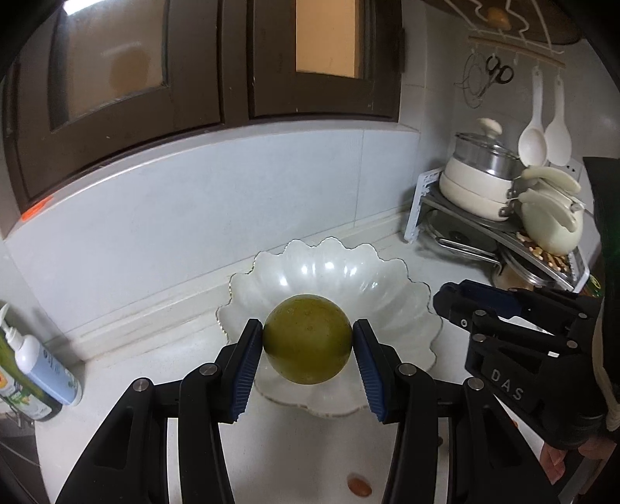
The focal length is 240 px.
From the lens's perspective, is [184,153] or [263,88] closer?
[184,153]

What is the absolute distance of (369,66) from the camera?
13.78 inches

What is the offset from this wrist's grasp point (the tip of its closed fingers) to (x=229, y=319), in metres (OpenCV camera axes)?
(-0.096, 0.035, 0.149)

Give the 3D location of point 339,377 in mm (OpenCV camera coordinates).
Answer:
(40, 141, 270)

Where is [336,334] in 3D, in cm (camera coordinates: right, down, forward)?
(1.3, 3.2, 10.3)

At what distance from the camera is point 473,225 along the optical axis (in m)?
0.355

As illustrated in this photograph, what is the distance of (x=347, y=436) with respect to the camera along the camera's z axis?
0.216 meters

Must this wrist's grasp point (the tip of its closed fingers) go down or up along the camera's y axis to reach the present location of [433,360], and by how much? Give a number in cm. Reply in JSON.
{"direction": "down", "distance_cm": 7.0}

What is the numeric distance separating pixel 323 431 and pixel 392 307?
0.201m

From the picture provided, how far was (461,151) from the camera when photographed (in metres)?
0.346

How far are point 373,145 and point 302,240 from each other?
21.6 cm

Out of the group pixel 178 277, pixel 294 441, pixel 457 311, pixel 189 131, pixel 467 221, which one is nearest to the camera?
pixel 457 311

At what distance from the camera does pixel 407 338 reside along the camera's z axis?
0.943 ft

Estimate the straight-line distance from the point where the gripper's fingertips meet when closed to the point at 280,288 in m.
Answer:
0.241

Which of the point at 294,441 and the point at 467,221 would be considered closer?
the point at 294,441

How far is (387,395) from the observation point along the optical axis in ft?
0.213

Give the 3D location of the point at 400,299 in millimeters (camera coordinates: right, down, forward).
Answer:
(137, 53, 332)

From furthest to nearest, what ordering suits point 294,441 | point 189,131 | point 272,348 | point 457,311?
point 189,131 > point 294,441 > point 457,311 > point 272,348

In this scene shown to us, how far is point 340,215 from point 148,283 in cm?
34.6

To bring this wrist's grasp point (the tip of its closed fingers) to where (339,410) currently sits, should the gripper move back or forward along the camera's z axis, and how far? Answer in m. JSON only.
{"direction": "forward", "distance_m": 0.057}

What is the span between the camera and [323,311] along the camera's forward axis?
108 millimetres

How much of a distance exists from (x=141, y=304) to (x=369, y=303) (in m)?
0.352

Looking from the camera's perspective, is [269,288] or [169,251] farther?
[269,288]

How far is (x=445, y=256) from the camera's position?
0.477 metres

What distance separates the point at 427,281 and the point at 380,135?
287mm

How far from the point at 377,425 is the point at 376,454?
37 millimetres

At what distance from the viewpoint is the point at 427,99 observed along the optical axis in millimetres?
383
